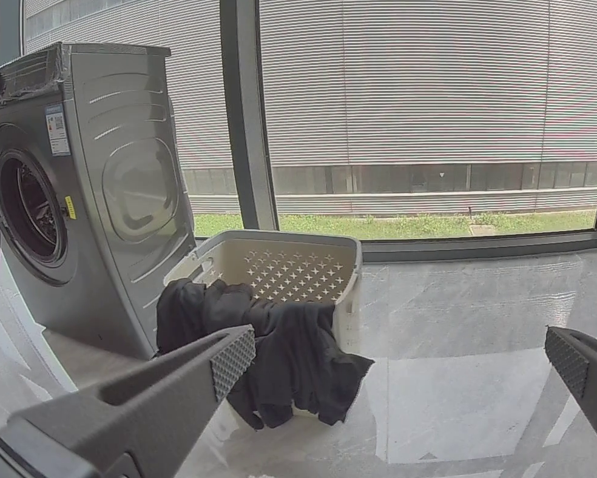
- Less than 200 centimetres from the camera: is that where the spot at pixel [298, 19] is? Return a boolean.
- true
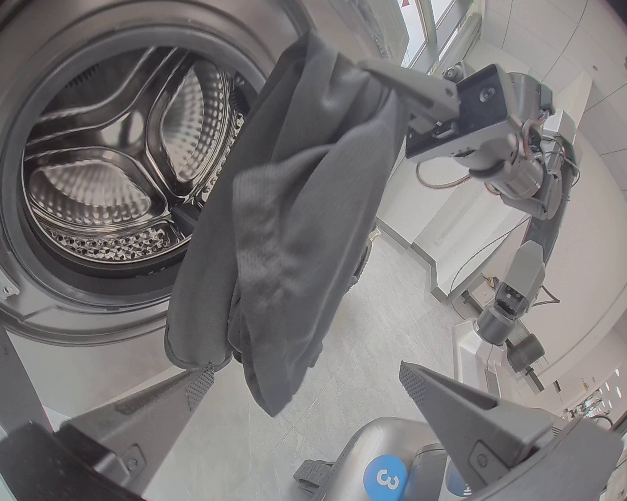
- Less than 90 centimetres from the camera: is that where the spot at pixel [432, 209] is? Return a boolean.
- false
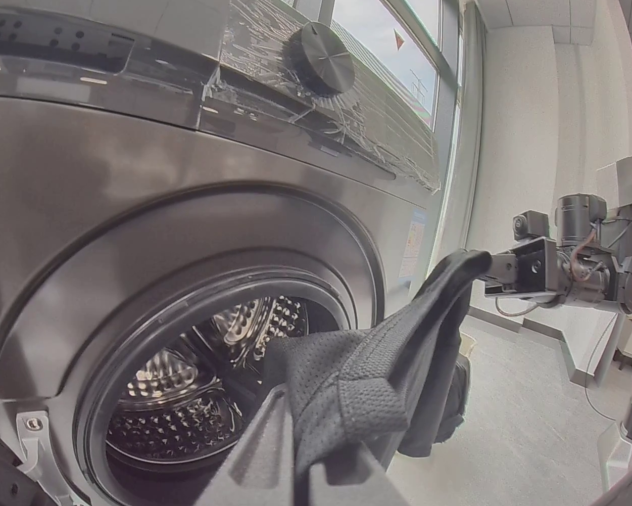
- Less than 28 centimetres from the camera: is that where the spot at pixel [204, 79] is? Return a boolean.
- true
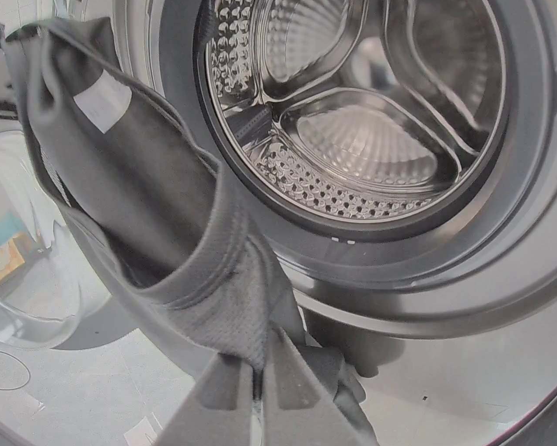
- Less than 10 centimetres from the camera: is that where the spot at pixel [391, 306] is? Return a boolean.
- false
